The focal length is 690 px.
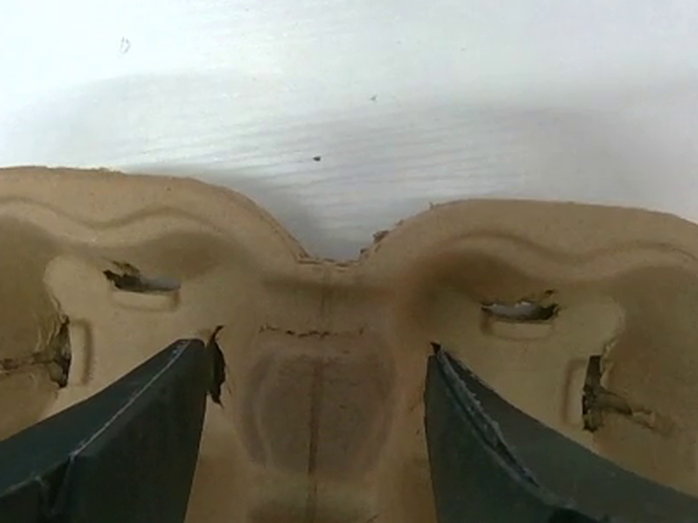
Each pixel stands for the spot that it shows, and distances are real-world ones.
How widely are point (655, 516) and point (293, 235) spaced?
169 millimetres

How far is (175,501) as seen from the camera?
126mm

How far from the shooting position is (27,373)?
185 millimetres

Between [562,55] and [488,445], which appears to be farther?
[562,55]

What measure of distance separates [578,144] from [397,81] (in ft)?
0.20

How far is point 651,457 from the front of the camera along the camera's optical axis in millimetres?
174

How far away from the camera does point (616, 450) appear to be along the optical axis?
0.614 feet

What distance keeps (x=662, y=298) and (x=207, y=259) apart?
109 mm

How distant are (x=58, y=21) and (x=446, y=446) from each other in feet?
0.61

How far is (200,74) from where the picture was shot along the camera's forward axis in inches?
8.65

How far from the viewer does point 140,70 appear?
0.22 m

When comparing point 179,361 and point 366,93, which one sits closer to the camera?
point 179,361

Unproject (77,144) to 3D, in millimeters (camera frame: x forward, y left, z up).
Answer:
(221, 88, 38)

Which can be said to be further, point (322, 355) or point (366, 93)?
point (366, 93)

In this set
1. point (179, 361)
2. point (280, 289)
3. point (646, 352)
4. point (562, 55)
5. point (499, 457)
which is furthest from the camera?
point (562, 55)

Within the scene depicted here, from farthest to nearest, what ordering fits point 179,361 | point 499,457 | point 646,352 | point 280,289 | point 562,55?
point 562,55 > point 646,352 > point 280,289 > point 179,361 > point 499,457

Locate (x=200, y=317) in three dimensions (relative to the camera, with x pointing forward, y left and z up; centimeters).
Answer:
(18.3, 4.0, -1.5)

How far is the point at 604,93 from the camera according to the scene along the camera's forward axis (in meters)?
0.22

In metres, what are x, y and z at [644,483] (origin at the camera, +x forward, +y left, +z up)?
(0.078, -0.034, -0.025)

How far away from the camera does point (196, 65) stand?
220 mm

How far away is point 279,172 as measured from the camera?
0.22 meters

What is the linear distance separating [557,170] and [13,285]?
0.536 ft
